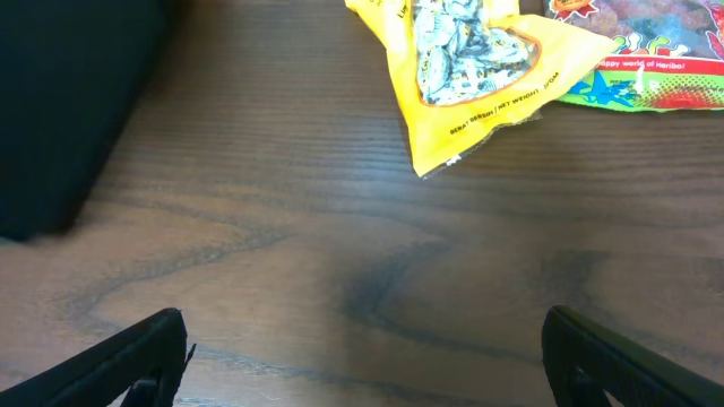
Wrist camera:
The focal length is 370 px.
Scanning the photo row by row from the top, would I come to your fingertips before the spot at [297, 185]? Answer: No
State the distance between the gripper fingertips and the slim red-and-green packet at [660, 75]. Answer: Approx. 22.2 centimeters
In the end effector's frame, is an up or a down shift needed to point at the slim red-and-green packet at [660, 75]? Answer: Up
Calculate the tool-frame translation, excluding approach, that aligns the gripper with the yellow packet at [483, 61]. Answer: Right 6.3 centimeters, up 5.9 centimeters
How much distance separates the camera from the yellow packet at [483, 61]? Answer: Approx. 18.7 centimeters
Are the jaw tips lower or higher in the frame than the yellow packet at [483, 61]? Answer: Lower
